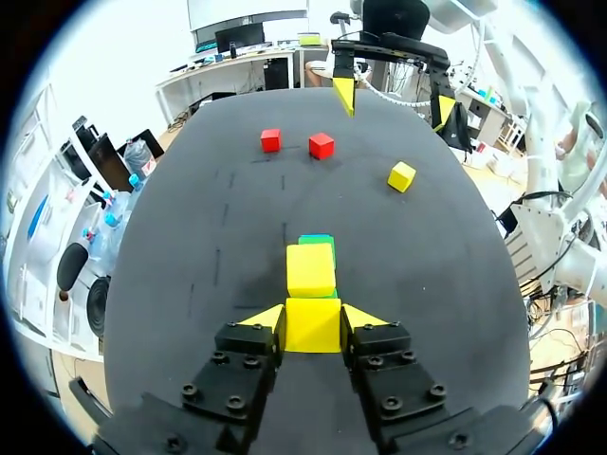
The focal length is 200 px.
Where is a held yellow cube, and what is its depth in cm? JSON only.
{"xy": [313, 330], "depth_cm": 10.7}
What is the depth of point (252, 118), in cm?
41.4
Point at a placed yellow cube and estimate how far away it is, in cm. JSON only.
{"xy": [312, 268], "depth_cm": 12.6}
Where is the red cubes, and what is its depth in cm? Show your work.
Pixel: (321, 144)
Edges: (308, 146), (334, 146)
Span in pixels = 334 − 308 = 26 px
Actual span ≈ 4.2 cm
Distance = focal length × actual span ÷ span in pixels = 200 × 4.2 ÷ 26 = 32.3 cm
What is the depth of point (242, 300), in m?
0.20
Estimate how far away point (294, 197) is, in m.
0.28
